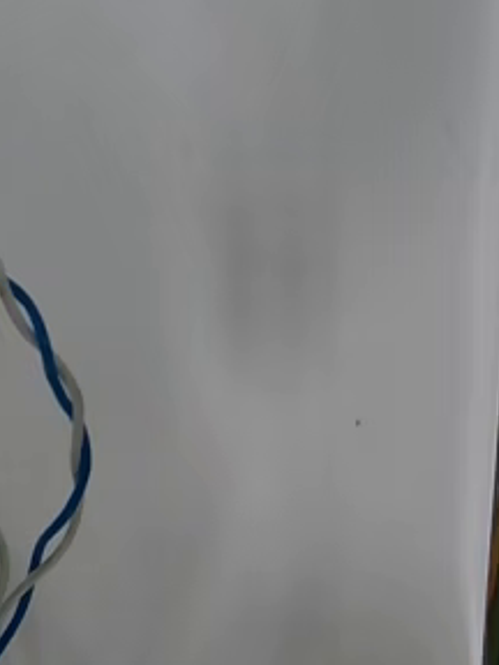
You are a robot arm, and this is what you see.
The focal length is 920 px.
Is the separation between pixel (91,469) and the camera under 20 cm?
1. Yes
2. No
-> 1
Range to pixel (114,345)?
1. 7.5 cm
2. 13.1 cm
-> 2
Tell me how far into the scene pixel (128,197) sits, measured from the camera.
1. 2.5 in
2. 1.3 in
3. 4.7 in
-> 3
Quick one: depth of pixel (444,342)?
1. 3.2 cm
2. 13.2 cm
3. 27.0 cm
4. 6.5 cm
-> 2
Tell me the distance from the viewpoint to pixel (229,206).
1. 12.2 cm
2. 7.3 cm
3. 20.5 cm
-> 1
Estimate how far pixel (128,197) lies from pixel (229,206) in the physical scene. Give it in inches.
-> 0.5 in
